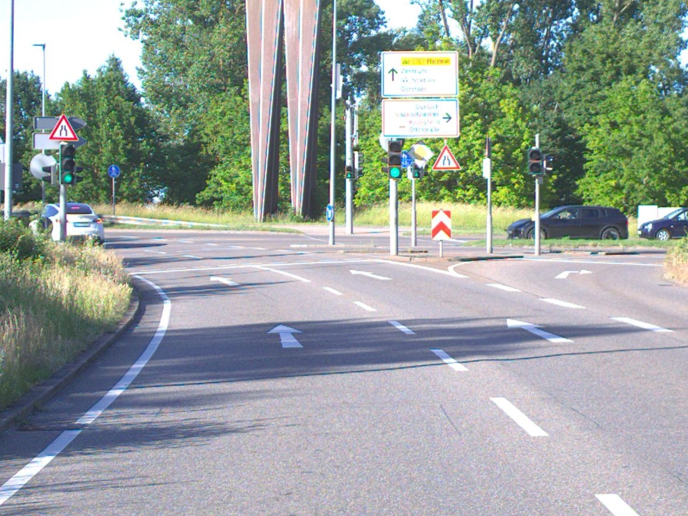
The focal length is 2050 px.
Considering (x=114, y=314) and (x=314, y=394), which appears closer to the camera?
(x=314, y=394)

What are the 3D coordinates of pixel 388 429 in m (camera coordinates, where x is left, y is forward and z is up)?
(-0.31, 14.49, -1.20)

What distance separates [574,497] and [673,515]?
0.71 meters

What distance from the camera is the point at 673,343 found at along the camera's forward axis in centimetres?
2287

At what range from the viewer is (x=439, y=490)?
11249mm

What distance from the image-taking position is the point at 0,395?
15191mm

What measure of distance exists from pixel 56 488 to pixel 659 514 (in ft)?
11.0

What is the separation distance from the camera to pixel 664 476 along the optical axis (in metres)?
11.7

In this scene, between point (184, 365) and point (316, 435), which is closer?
point (316, 435)

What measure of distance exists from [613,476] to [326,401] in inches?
201

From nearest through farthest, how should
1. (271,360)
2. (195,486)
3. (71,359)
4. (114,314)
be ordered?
(195,486) → (71,359) → (271,360) → (114,314)

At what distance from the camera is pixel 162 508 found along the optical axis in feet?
34.8

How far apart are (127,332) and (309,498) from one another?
14.2m

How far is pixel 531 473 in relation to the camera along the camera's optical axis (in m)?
11.9

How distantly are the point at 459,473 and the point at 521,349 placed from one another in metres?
10.3

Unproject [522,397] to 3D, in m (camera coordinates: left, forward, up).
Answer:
(-1.45, 16.69, -1.12)

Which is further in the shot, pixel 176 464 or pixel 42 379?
pixel 42 379

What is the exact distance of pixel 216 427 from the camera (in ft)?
48.4

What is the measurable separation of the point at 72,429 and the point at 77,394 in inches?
124

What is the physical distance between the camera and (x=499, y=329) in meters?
25.8

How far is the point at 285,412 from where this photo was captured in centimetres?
1575

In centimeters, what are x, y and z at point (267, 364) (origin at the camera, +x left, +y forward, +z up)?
(76, 2055, -106)

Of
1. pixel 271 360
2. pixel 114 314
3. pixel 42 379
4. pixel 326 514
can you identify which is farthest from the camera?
pixel 114 314
